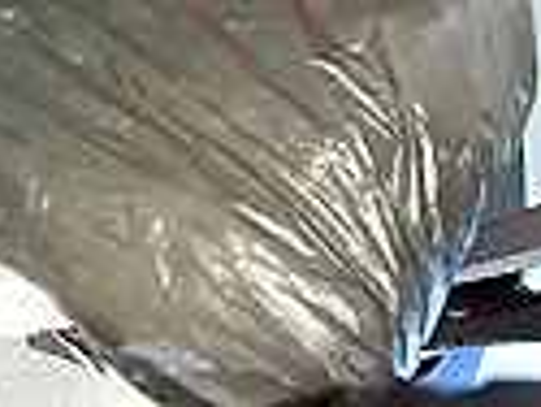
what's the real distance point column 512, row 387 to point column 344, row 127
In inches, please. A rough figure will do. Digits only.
4
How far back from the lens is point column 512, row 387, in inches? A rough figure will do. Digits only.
4
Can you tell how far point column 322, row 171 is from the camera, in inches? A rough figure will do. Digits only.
5
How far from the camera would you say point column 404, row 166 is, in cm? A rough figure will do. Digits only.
13
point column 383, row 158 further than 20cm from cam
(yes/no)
No.
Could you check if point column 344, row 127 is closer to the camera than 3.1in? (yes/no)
No.
